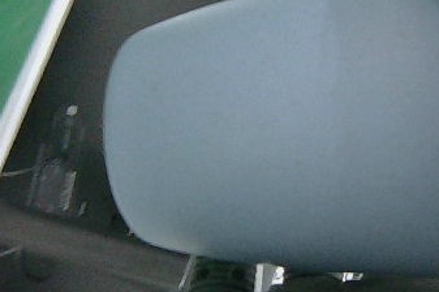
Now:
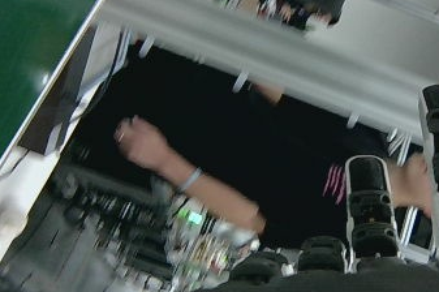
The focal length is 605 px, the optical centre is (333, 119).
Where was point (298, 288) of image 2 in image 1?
on the gripper
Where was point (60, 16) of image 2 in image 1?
out of view
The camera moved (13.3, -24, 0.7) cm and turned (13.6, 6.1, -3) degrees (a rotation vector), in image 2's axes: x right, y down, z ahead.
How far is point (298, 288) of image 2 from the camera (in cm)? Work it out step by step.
Match in image 1: it moves with the camera, so can't triangulate
Depth ≈ 9.6 cm
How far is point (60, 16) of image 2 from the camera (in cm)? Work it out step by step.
Match in image 1: out of view, so can't triangulate
Depth ≈ 33.8 cm
